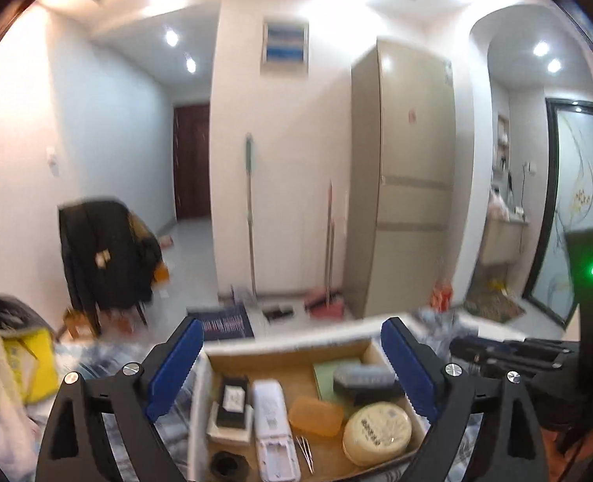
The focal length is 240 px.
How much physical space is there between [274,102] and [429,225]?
48.22 inches

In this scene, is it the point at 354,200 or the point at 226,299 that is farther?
the point at 226,299

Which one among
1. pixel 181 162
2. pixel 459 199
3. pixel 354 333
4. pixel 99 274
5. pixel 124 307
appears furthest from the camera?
pixel 181 162

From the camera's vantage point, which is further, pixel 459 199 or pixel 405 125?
pixel 459 199

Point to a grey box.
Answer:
(363,375)

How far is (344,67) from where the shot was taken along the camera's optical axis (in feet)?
4.386

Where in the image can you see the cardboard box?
(289, 346)

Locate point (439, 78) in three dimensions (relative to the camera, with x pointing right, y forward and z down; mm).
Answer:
(820, 962, -939)

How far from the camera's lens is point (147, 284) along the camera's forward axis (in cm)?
121.5

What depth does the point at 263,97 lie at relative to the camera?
53.41 inches

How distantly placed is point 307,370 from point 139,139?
328.2cm

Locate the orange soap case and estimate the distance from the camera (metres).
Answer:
[315,415], 0.221 metres

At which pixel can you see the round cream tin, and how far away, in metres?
(377, 432), 0.170 metres

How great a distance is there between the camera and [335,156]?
1532 millimetres

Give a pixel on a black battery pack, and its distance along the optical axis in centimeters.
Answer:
(233,399), 21.4 centimeters

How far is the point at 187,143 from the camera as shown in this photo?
142.48 inches

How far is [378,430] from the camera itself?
173mm

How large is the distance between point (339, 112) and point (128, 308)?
1834 millimetres

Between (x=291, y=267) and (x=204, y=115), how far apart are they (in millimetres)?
3328

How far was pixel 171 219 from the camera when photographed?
3.777 metres

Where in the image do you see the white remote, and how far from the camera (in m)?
(274, 428), 0.202 m

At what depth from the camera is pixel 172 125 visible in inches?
137.44

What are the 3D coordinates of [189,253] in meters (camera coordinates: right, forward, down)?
(-1.249, 2.626, 0.136)
